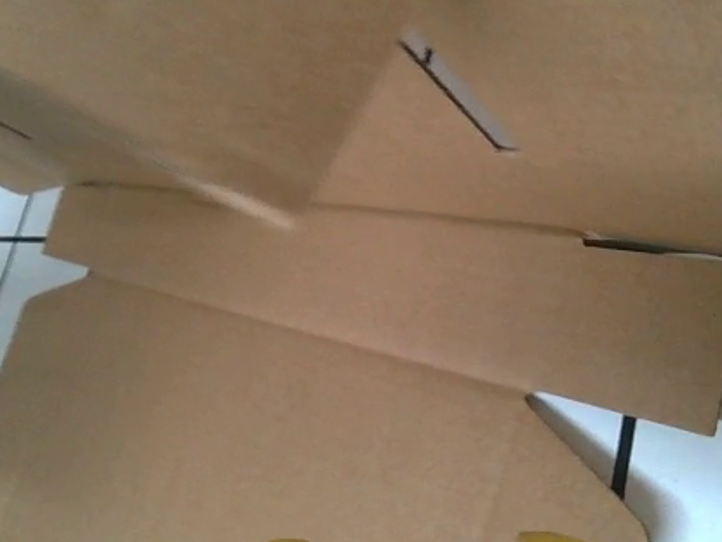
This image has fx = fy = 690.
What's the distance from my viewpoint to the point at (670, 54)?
In this image, the depth of the point at (670, 54) is roughly 0.109 m.
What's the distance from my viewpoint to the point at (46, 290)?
In this image, the depth of the point at (46, 290) is roughly 0.405 m.
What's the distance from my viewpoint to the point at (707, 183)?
In this image, the depth of the point at (707, 183) is roughly 0.145 m.
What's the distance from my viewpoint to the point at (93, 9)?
In this image, the depth of the point at (93, 9) is roughly 0.100 m.
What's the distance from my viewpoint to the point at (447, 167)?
In this image, the depth of the point at (447, 167) is roughly 0.199 m.
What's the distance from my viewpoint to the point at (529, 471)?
In this image, the depth of the point at (529, 471) is roughly 0.194 m.
